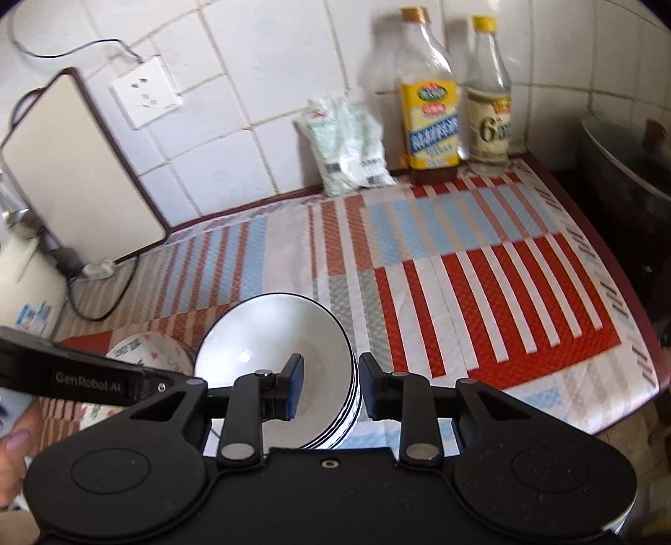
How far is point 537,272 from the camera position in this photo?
0.985 ft

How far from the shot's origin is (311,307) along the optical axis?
8.69 inches

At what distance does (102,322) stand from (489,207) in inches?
24.67

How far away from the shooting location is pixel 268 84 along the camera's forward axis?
1.162ft

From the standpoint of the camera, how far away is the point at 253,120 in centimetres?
39.6

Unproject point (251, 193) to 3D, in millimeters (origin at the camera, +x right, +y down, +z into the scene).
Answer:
(-129, -169, 498)

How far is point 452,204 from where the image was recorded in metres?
0.393

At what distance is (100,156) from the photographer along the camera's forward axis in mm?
361

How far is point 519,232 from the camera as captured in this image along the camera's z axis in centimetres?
33.9

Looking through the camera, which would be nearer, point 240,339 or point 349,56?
point 240,339

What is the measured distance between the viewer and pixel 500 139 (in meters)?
0.355

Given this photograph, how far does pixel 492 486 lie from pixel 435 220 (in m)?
0.377

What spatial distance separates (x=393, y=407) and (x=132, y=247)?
1.859 ft

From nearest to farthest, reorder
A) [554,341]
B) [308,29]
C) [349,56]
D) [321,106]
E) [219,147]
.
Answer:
[554,341]
[308,29]
[349,56]
[321,106]
[219,147]

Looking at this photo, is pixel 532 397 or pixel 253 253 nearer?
pixel 532 397

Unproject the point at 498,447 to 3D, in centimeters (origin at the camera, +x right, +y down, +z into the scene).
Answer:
(3.6, 3.2, 5.3)

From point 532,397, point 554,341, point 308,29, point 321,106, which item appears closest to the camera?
point 532,397

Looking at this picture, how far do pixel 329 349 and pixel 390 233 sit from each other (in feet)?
0.732

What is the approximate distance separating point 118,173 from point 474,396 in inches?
20.97

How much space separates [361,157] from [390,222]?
0.105 metres

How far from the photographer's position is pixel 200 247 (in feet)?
1.531

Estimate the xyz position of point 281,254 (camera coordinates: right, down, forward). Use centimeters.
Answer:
(-6.2, -5.1, 40.8)
